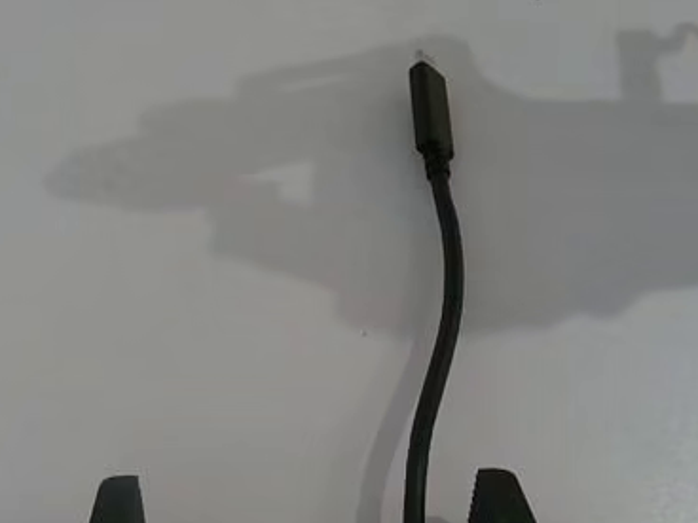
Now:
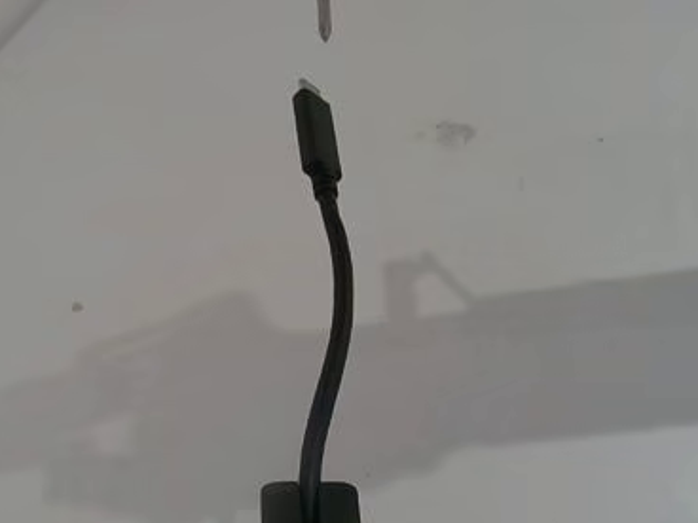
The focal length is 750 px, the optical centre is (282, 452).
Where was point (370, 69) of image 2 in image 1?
out of view
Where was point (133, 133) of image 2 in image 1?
out of view
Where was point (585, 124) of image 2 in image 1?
out of view
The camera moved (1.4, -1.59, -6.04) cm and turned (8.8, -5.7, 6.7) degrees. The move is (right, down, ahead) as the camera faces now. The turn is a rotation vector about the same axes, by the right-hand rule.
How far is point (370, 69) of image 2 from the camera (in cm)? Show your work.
Same point in image 1: out of view, so can't triangulate
Depth ≈ 40.1 cm
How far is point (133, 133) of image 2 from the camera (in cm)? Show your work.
Same point in image 1: out of view, so can't triangulate
Depth ≈ 42.2 cm
